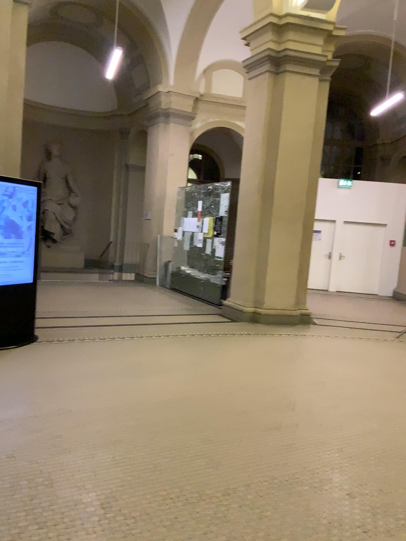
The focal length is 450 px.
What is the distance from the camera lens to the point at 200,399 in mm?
3693

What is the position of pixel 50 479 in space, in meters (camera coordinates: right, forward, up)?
(-0.82, 2.42, -1.16)

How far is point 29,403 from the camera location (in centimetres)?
336

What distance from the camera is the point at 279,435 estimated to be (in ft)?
10.3

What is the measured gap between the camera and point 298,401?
381 centimetres

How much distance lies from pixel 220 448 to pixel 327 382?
1821 mm

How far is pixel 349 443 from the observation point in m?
3.11

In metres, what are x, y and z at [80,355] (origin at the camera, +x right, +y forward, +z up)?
(-1.25, 4.60, -0.93)

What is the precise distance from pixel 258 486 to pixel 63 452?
1170 mm

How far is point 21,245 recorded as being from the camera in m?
4.98

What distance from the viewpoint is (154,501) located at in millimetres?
2312

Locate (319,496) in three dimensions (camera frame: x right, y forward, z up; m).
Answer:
(0.64, 2.45, -1.27)

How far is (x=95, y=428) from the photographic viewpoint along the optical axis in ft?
9.93

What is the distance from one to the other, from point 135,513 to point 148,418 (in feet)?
3.45

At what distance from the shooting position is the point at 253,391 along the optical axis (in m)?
3.98
